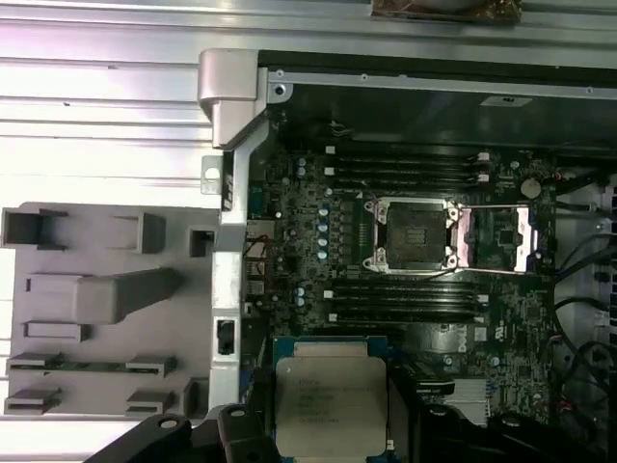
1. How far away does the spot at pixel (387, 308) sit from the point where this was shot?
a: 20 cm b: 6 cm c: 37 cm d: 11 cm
c
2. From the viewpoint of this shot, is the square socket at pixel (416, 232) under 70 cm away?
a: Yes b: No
a
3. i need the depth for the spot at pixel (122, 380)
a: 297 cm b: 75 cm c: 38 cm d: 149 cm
c
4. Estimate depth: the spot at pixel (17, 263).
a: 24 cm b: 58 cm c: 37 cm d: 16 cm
c
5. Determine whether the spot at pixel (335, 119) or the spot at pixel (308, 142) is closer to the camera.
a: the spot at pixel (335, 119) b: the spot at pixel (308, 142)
a
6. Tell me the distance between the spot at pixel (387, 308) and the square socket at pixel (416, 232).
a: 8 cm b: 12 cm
a
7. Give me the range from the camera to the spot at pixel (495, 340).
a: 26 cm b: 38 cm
b
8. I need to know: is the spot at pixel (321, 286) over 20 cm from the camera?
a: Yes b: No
a
